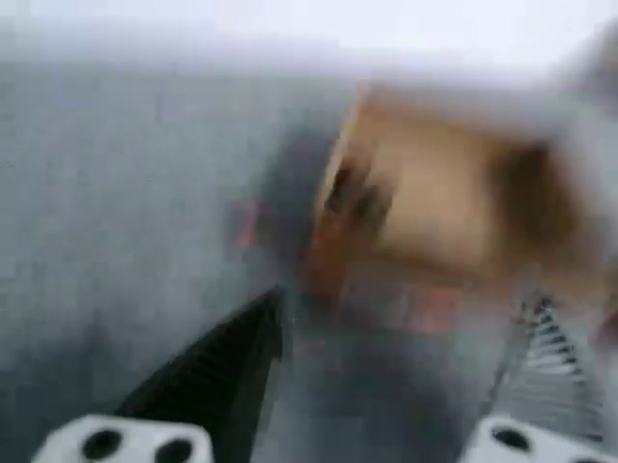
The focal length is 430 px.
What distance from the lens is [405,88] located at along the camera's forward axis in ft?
1.162

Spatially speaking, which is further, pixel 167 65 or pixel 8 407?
pixel 167 65

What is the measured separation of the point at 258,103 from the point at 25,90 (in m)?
0.144

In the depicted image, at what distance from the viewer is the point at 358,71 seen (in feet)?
1.179

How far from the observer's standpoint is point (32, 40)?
0.999ft

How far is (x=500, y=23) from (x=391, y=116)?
280mm

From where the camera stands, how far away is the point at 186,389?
0.295ft

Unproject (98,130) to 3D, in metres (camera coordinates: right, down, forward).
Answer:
(-0.123, -0.059, 0.258)

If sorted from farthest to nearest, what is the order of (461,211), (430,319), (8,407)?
(461,211) → (430,319) → (8,407)

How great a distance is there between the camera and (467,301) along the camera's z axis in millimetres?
226

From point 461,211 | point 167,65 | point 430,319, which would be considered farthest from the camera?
point 167,65

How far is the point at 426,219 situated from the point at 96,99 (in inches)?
8.56

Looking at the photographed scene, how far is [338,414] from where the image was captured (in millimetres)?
176

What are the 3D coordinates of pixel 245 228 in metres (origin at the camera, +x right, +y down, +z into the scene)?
(-0.033, -0.001, 0.229)

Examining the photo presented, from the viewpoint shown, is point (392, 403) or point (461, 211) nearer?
point (392, 403)

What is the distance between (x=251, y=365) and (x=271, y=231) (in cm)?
13.5

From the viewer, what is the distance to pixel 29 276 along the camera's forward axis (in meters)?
0.189

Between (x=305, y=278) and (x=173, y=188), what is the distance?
8.9 cm

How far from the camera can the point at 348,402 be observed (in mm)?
180

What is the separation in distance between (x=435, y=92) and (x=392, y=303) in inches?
8.56

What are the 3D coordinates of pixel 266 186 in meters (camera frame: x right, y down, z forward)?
(-0.025, -0.025, 0.253)

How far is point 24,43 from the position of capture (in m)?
0.300

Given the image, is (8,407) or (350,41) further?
(350,41)
